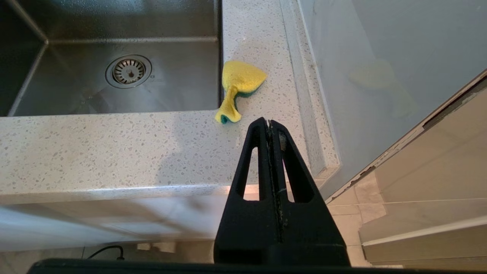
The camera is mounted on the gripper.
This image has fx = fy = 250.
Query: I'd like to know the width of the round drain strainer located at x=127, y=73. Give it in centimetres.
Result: It's about 11.4 centimetres across.
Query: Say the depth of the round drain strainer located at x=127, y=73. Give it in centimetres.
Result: About 61.3 centimetres.
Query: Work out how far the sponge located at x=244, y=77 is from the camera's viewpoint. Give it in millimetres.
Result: It's 295 millimetres away.
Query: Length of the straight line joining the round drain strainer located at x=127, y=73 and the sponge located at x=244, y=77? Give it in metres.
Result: About 0.441 metres, straight-line.
